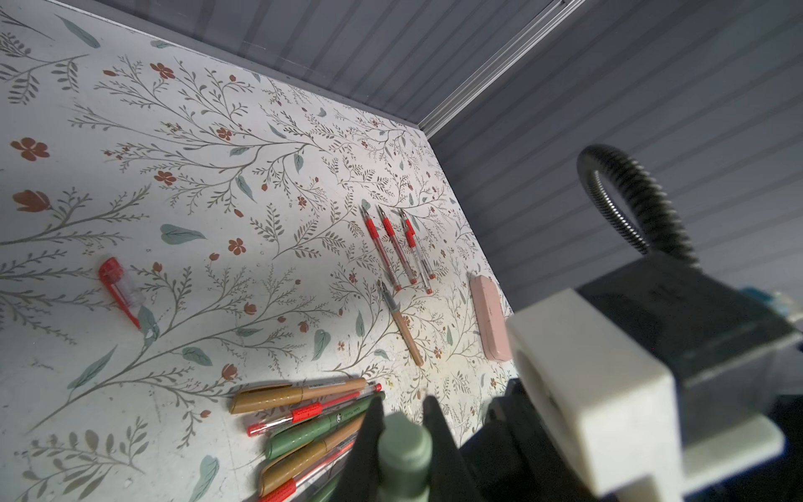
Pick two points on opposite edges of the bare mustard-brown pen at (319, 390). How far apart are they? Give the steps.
True span: about 13.3 cm
Edge pixels: (232, 403), (367, 384)
Apparent span = sqrt((367 - 232)^2 + (403 - 384)^2) = 136 px
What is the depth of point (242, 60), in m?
0.392
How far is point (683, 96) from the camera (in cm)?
55.3
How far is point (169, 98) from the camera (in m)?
0.287
